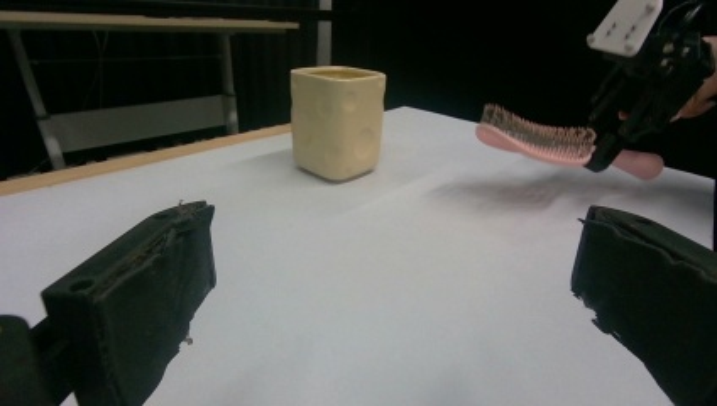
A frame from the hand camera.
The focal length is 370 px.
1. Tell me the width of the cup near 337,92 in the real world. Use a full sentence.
A grasp on the cup near 337,92 requires a jaw opening of about 9.8 centimeters.
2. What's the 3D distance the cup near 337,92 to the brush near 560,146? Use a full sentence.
The distance from the cup near 337,92 to the brush near 560,146 is 22.2 centimeters.
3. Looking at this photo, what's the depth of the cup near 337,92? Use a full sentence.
The cup near 337,92 has a depth from the camera of 35.2 centimeters.
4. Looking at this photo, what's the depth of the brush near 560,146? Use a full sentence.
The camera sees the brush near 560,146 at a depth of 35.3 centimeters.
